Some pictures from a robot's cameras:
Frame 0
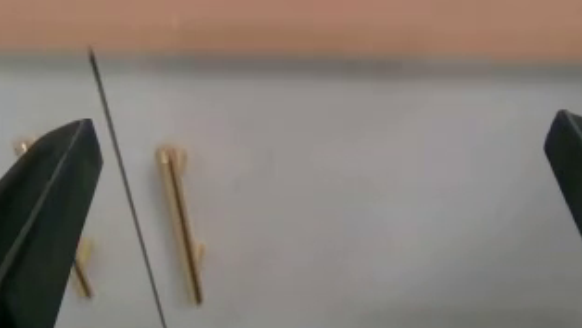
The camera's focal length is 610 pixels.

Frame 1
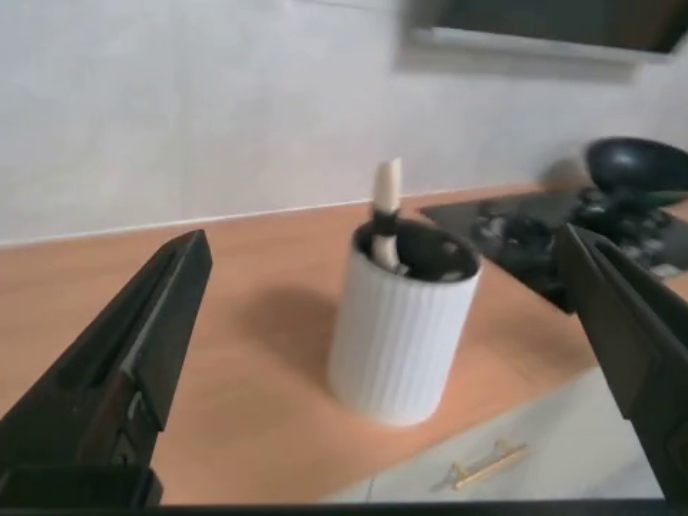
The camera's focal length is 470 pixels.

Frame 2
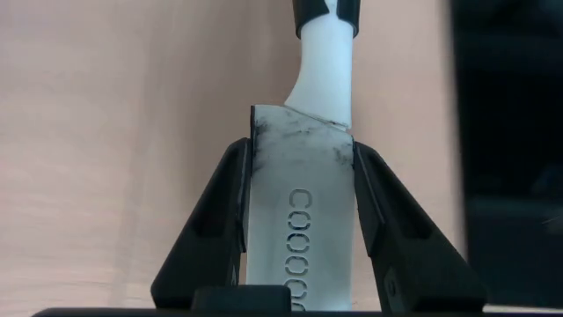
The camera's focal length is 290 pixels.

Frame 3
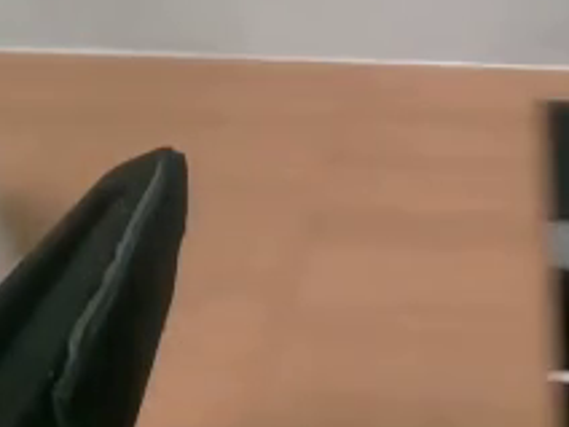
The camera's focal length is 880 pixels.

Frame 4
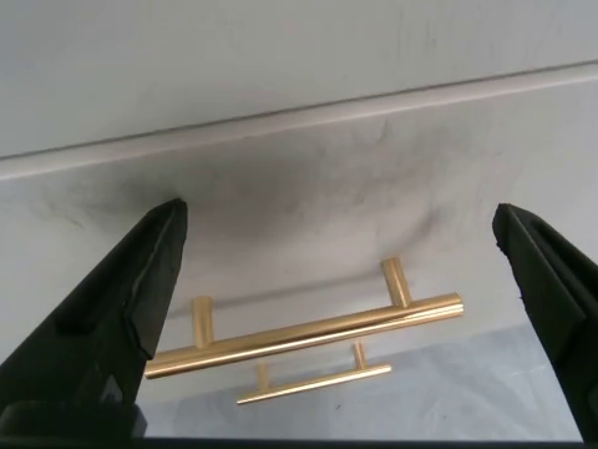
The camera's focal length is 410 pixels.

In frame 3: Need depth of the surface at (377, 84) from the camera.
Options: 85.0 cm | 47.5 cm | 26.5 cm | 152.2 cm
85.0 cm
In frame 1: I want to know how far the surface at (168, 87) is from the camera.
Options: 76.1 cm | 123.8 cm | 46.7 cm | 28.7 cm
76.1 cm
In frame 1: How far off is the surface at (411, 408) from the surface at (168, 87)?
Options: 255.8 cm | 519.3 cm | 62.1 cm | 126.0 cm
62.1 cm
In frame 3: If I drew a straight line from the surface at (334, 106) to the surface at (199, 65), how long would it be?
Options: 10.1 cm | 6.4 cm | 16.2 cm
16.2 cm
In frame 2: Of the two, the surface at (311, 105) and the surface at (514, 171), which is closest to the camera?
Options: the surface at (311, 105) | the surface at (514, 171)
the surface at (311, 105)
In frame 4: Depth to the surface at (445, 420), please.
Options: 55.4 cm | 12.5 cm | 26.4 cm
55.4 cm
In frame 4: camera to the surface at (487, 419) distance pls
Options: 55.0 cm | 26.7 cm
55.0 cm
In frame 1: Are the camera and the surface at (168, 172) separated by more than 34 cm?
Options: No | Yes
Yes
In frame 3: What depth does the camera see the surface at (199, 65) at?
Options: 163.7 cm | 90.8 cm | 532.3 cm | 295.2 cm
90.8 cm
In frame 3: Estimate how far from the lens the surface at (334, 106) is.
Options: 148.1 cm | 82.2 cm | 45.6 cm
82.2 cm
